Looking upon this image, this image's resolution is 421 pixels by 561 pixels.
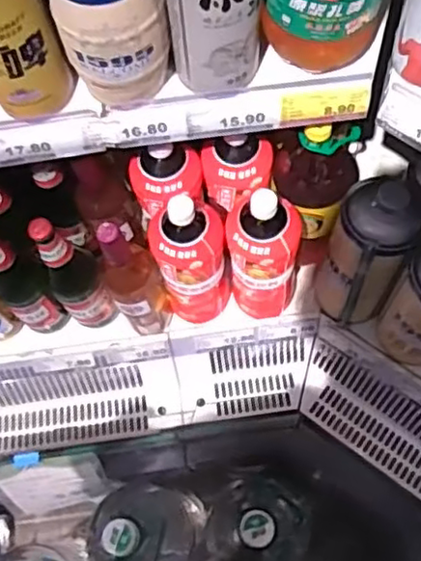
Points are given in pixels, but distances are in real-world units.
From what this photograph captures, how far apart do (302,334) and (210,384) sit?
169mm

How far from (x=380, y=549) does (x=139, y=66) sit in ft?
2.703

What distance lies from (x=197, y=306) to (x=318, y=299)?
196mm

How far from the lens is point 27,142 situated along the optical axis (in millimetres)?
661

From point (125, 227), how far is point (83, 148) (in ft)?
0.769

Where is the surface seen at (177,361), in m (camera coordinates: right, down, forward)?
(-0.052, 0.127, 1.045)

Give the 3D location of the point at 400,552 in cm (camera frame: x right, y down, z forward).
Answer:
(28.8, 41.3, 101.1)

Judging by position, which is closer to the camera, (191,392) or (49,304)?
(49,304)

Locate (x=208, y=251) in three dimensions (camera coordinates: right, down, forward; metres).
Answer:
(-0.003, -0.035, 0.785)

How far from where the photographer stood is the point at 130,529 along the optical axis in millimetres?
964

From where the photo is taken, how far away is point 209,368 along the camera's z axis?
1.051m

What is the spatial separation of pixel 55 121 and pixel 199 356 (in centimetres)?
50.4

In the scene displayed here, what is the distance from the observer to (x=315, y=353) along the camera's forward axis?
1043 mm

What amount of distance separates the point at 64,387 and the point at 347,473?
0.467 metres

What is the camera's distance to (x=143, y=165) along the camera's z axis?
0.805 m

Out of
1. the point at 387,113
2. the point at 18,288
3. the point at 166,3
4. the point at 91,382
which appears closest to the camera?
the point at 166,3

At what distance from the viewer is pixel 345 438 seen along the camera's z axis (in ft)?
3.420

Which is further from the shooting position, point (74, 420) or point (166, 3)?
point (74, 420)

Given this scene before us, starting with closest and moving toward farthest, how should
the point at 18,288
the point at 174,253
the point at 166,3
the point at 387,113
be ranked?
the point at 166,3 → the point at 387,113 → the point at 174,253 → the point at 18,288

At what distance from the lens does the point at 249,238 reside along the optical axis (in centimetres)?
77.6

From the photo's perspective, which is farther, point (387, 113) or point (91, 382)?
point (91, 382)

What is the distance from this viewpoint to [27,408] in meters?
1.071

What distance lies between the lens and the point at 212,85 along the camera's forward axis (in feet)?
2.081
